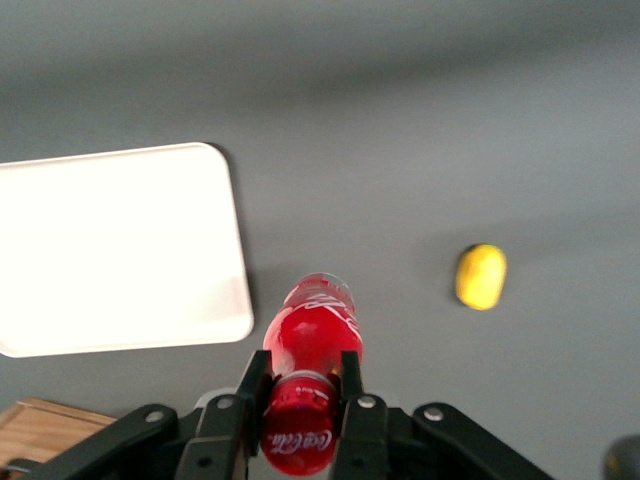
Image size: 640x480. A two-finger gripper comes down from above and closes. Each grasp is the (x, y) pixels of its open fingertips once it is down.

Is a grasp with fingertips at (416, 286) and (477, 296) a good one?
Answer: No

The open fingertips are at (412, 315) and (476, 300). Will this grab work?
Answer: No

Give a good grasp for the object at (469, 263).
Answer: [[442, 283], [509, 277]]

